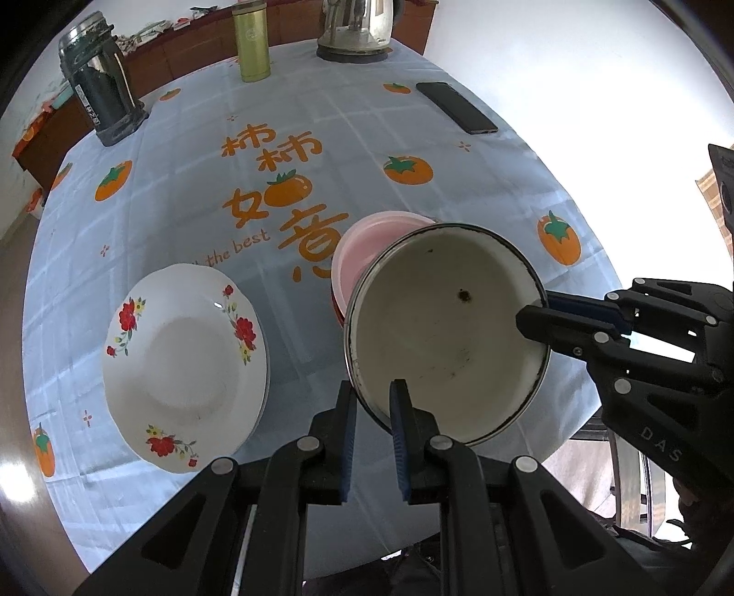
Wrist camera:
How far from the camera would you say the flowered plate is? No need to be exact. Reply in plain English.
I'd estimate 21 centimeters.
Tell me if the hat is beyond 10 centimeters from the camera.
I can't find the hat in this picture.
